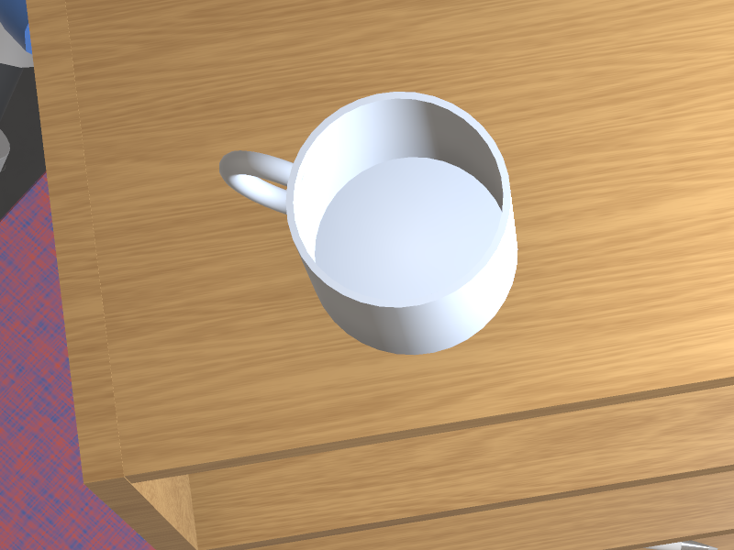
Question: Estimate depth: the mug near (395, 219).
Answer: 110.4 cm

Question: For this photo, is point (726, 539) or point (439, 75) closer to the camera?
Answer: point (439, 75)

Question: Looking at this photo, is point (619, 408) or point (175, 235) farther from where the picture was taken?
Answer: point (619, 408)

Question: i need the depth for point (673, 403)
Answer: 128.6 cm

